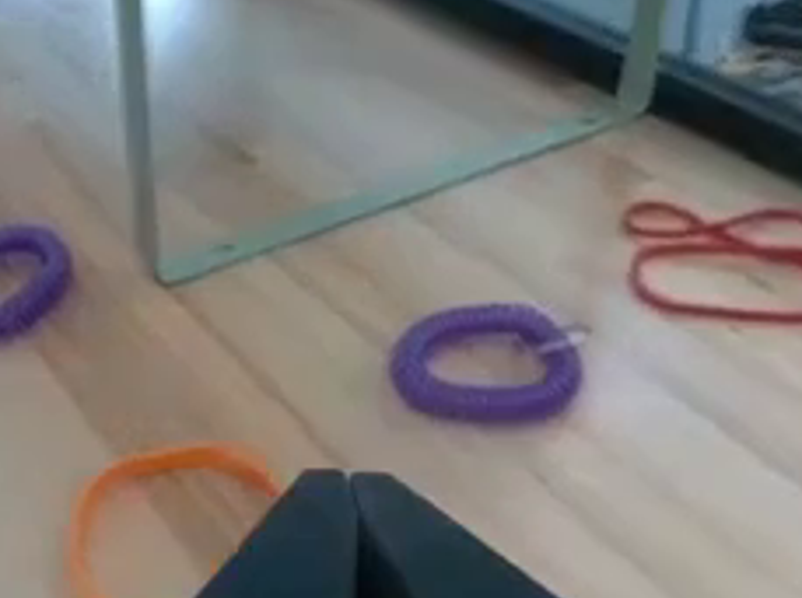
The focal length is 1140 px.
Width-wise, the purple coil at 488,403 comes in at 5 centimeters.
